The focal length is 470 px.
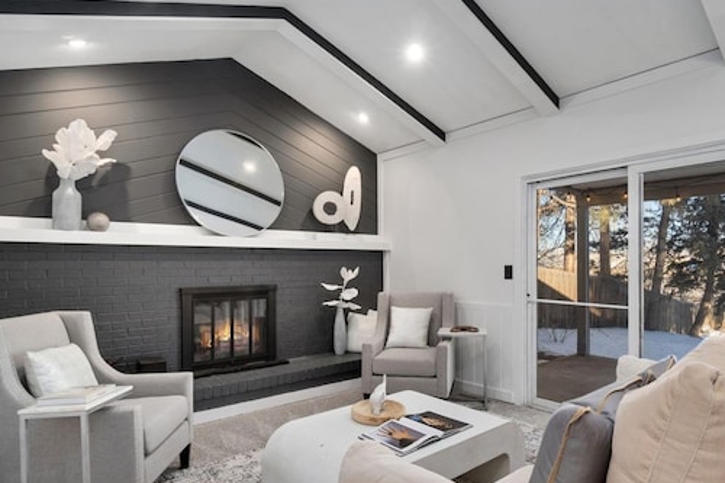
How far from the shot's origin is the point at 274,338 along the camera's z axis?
4.43 metres

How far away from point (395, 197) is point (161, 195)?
7.49 feet

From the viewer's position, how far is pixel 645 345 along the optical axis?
3184 mm

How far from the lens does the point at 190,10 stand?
10.3 feet

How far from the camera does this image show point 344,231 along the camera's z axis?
5.01 meters

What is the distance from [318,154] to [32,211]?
248 cm

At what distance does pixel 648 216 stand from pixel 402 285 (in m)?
2.46

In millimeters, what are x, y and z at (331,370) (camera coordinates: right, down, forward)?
(-283, 1198, 4342)

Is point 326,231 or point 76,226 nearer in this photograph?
point 76,226

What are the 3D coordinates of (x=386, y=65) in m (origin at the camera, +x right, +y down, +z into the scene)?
(0.20, -1.42, 3.88)

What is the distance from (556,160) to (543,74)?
647 mm

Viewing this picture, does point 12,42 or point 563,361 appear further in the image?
point 563,361

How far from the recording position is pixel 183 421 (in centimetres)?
261

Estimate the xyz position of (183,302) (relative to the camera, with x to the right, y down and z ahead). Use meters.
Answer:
(-1.48, 0.51, 3.97)

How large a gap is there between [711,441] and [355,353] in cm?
406

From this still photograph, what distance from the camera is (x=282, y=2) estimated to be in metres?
3.47

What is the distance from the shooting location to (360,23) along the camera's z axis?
3.51 m

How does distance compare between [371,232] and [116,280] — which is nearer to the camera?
[116,280]

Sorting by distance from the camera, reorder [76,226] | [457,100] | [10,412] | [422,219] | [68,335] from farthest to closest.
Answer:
[422,219]
[457,100]
[76,226]
[68,335]
[10,412]

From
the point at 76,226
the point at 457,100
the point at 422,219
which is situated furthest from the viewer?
the point at 422,219

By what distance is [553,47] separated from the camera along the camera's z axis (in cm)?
319

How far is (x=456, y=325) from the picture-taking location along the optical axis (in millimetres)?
4223

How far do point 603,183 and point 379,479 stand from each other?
10.4ft
